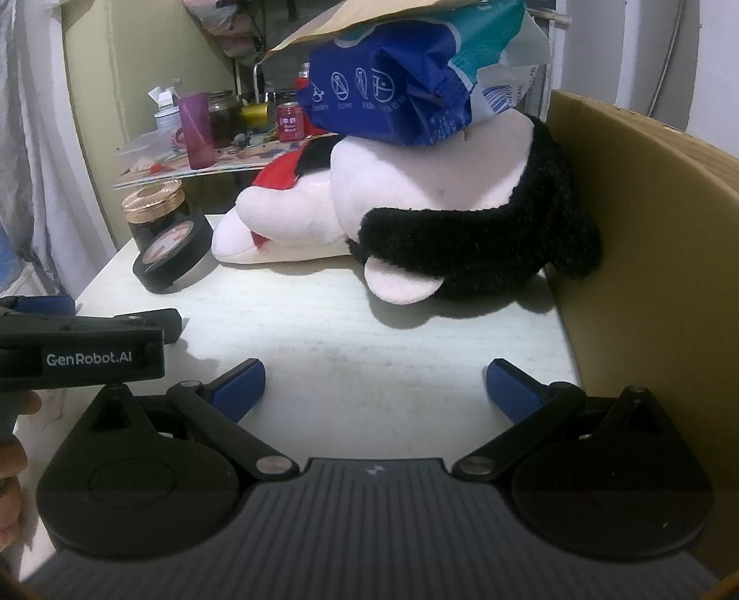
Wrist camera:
<question>Is the surface at [499, 73] in front of the surface at [578, 90], as seen from the camera? True or false?</question>
<answer>true</answer>
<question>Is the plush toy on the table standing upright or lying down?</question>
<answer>Lying down</answer>
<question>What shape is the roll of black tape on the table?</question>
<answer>The roll of black tape is round, like a ring.</answer>
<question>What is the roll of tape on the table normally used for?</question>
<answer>It is normally used for sticking, sealing or wrapping things.</answer>
<question>Next: the blue packet near [397, 88] or the surface at [565, 114], which is closer to the camera?</question>
<answer>the blue packet near [397, 88]</answer>
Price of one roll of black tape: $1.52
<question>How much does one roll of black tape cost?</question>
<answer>One roll of black tape costs $1.52.</answer>
<question>What's the camera's distance to the surface at [468, 279]? Report lengths in mm.</question>
<answer>approx. 133 mm</answer>
